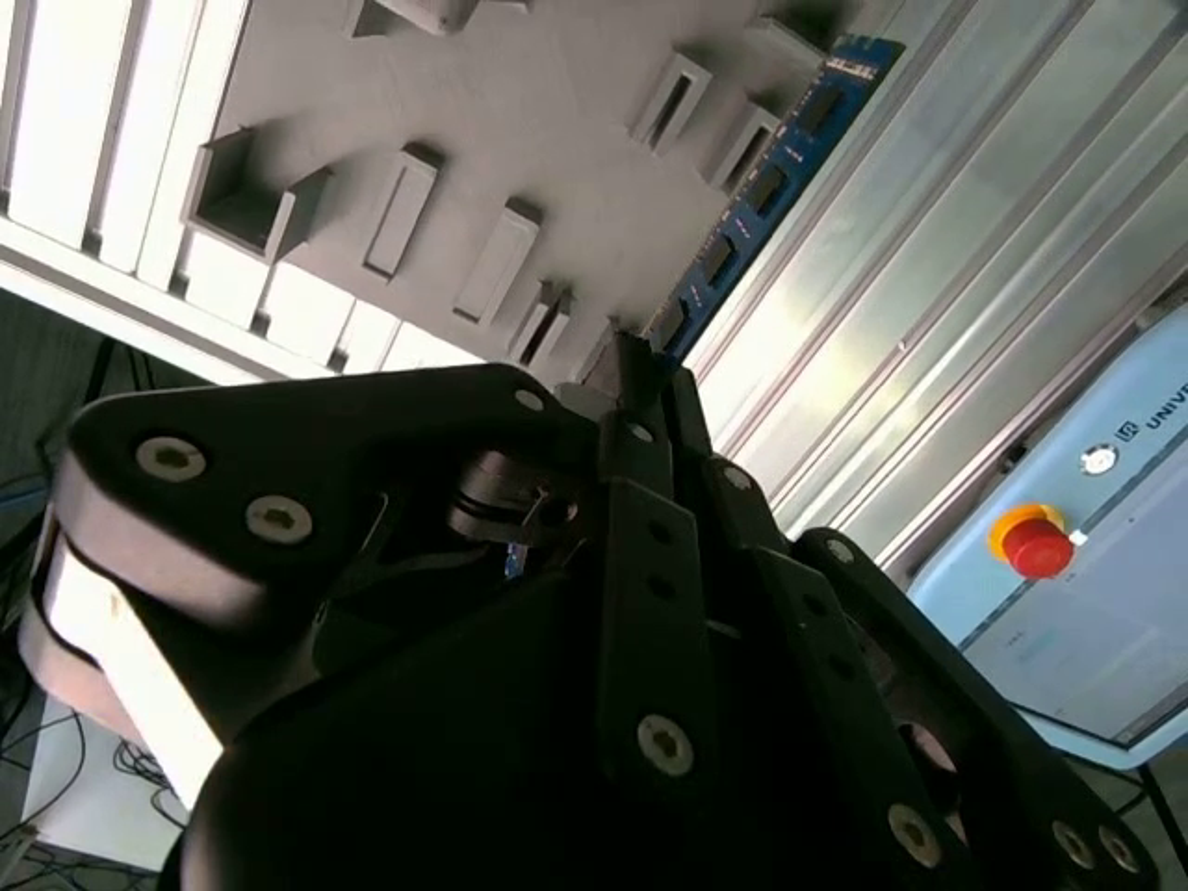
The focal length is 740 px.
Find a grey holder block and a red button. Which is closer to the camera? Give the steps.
Grey holder block: at (262, 223), depth ≈ 30.6 cm
Red button: at (1036, 548), depth ≈ 35.1 cm
Comparison: 30.6 < 35.1
Closer: grey holder block
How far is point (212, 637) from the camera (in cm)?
6.9
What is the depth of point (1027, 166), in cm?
31.2
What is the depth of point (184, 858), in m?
0.05
